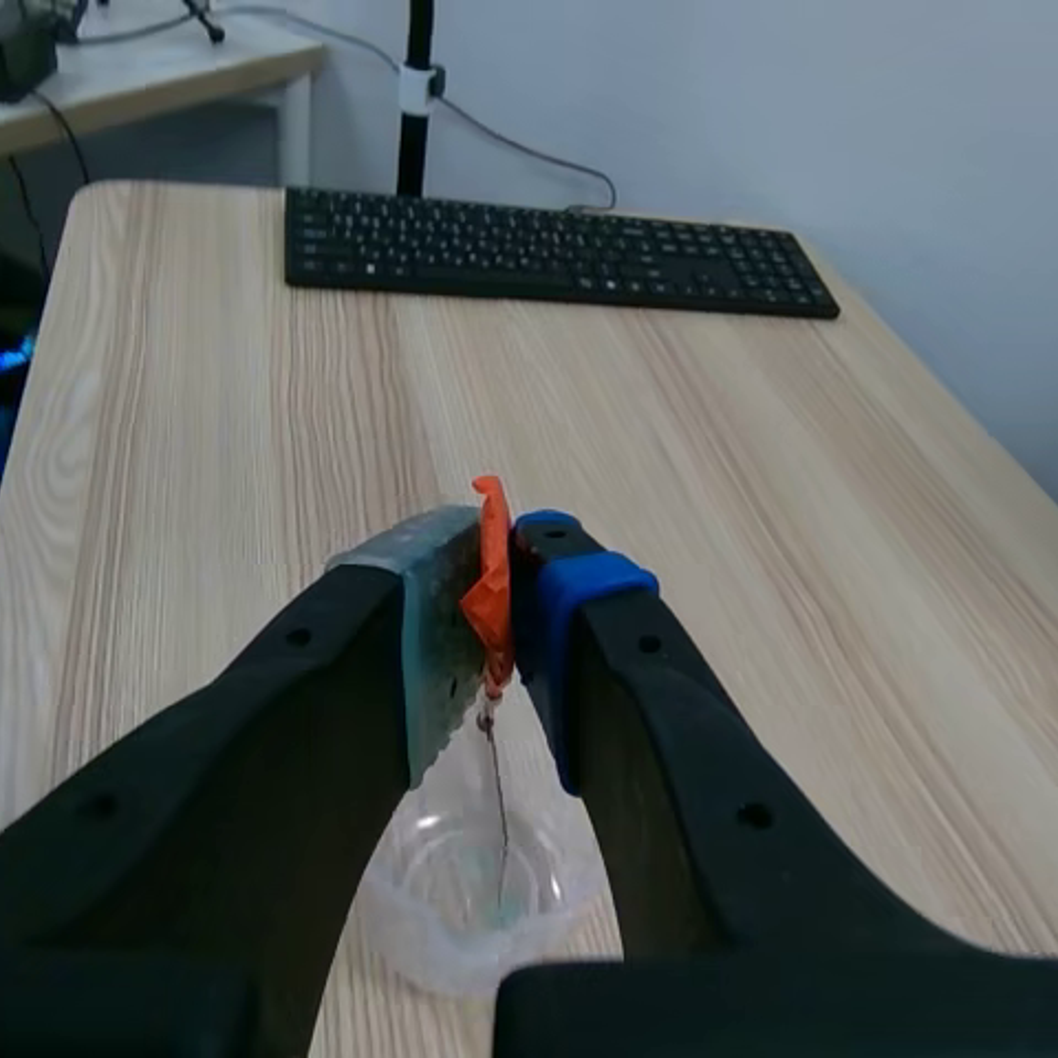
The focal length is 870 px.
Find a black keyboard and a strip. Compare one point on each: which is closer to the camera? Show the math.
Black keyboard: pixel (547, 247), depth ≈ 64.8 cm
Strip: pixel (501, 805), depth ≈ 33.4 cm
Comparison: 33.4 < 64.8
Answer: strip
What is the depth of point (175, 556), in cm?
38.7
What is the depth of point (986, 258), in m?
0.747
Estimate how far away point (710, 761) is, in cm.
7.1
